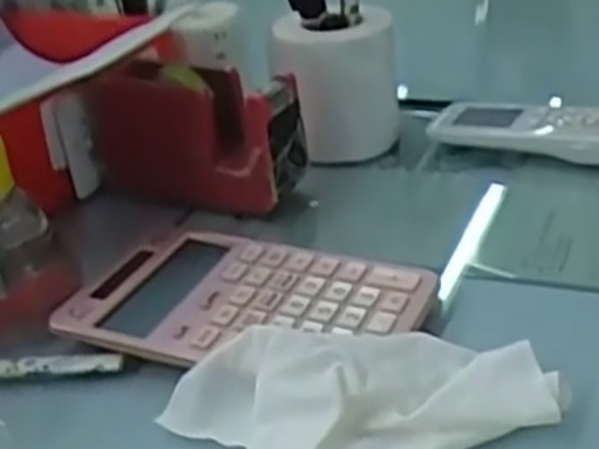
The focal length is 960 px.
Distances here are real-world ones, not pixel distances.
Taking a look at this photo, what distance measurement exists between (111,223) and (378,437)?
30.2 centimetres

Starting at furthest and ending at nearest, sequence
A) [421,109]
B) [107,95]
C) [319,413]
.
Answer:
[421,109] > [107,95] > [319,413]

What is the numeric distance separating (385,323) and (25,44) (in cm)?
44.7

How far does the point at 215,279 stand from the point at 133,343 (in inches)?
2.36

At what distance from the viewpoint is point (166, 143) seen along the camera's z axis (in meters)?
0.594

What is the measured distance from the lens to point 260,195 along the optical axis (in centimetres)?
58.1

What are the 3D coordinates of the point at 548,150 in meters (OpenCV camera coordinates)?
(0.158, -0.047, 0.604)

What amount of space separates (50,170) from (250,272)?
190mm

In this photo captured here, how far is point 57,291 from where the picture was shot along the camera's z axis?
0.516 metres

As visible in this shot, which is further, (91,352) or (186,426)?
(91,352)

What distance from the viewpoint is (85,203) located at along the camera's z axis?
0.644 meters

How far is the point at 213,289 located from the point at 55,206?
7.33 inches

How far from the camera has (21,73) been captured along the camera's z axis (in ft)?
2.361

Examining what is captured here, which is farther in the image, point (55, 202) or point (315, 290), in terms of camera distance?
point (55, 202)

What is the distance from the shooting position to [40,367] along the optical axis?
18.45 inches

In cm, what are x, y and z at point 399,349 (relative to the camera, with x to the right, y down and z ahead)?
(4.4, 5.6, 42.5)

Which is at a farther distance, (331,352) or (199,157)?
(199,157)

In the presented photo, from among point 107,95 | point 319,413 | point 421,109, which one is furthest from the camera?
point 421,109

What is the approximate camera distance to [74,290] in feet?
1.703

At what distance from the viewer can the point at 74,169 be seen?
63.2cm

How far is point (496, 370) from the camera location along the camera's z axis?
41.3 cm

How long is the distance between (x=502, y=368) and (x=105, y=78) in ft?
1.000

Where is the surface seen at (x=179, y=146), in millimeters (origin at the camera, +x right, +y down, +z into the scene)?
(-74, -48, 592)
